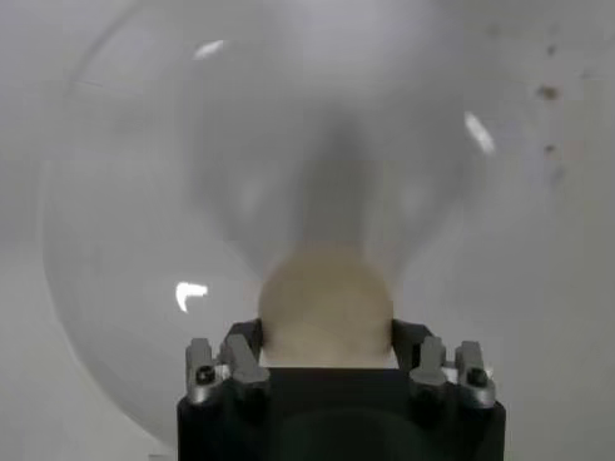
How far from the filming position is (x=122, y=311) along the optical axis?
10.29 inches

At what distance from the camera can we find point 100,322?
25.9 cm

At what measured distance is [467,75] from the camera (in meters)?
0.267

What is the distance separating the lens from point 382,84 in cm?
26.7

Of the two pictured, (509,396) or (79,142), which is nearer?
(79,142)

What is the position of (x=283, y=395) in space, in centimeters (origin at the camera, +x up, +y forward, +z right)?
(-6.0, 14.8, -0.9)

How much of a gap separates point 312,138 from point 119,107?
119 millimetres

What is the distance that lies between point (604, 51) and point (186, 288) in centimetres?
32.8

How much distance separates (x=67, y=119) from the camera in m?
0.240

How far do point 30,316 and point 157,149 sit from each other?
0.136 m

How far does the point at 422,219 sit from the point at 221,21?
0.180 metres

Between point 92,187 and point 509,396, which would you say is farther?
point 509,396

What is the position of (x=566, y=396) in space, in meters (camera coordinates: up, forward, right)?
(-0.122, 0.299, 0.191)

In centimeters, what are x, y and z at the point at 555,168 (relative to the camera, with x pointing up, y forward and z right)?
(4.3, 28.5, 17.4)

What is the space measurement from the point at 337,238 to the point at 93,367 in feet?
0.581

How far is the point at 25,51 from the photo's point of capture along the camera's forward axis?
0.254 meters

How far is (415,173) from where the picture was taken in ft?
0.905

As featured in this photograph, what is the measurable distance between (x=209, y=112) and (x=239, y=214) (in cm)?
6.7

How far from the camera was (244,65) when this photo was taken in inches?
10.12

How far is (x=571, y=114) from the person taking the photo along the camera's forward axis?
0.284 meters
